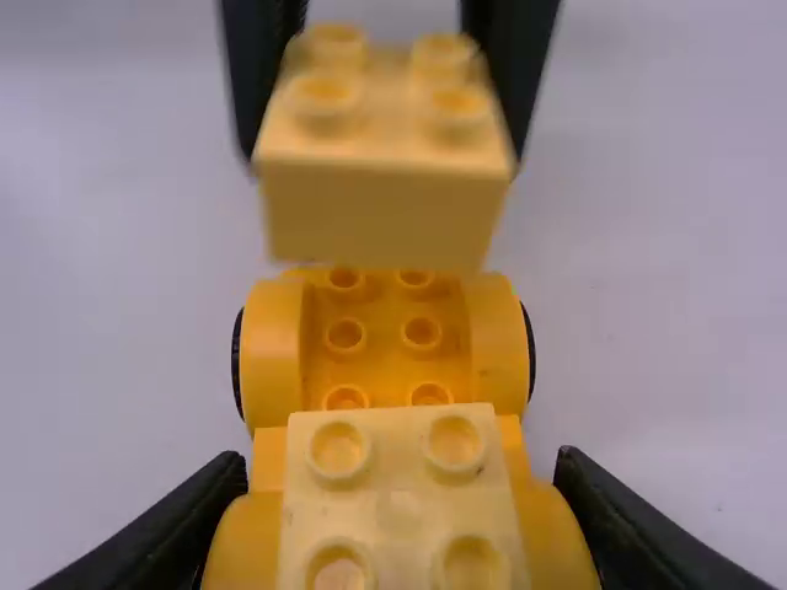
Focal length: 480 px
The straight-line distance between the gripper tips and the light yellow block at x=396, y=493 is 3.0 cm.
